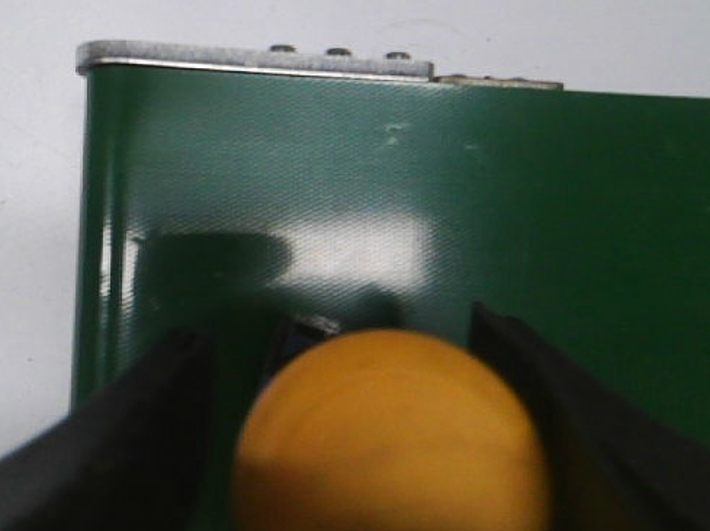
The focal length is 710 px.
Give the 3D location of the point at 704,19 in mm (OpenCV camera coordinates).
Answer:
(125, -88, 254)

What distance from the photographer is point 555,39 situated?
0.245 metres

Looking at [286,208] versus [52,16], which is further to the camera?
[52,16]

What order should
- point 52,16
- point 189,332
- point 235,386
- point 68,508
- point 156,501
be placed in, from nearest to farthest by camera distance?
1. point 68,508
2. point 156,501
3. point 189,332
4. point 235,386
5. point 52,16

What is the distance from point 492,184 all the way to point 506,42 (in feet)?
0.316

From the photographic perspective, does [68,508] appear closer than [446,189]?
Yes

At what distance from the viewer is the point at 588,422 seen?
0.091 meters

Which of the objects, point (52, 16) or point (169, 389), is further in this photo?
point (52, 16)

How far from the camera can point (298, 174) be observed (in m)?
0.160

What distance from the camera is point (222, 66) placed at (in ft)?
0.512

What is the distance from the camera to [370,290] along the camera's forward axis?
6.42 inches

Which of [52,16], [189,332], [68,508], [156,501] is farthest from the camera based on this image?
[52,16]

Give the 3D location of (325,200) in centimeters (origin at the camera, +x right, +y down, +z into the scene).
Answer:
(-0.7, -1.5, 16.1)

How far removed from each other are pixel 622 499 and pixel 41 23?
8.37 inches

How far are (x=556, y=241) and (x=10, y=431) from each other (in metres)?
0.165

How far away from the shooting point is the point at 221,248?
6.19 inches

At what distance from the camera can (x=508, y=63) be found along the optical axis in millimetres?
242

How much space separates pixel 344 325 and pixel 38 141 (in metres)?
0.122

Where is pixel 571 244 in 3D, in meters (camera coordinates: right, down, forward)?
(0.051, -0.005, 0.171)

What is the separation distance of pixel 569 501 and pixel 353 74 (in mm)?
103

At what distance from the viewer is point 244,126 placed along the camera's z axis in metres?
0.158

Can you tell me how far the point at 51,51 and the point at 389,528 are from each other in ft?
0.619

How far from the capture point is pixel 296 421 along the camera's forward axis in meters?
0.099
